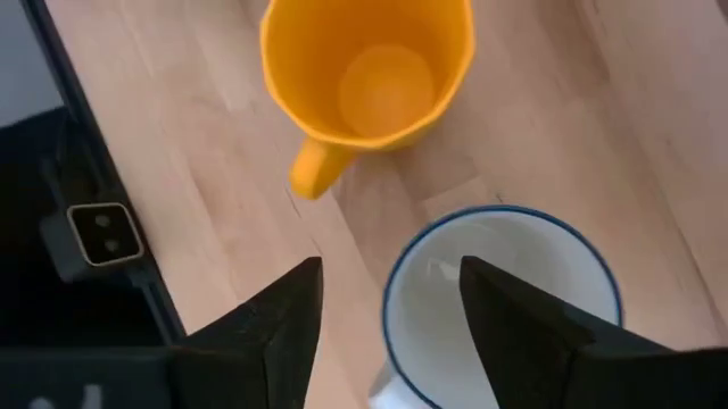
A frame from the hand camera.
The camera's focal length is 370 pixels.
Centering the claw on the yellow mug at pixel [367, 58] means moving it 0.7 cm left and 6.1 cm up.
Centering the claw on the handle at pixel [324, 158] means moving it 2.8 cm left and 1.6 cm up.
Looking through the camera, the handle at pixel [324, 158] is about 17.3 cm away.
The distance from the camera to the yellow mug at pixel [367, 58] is 24.2 cm.
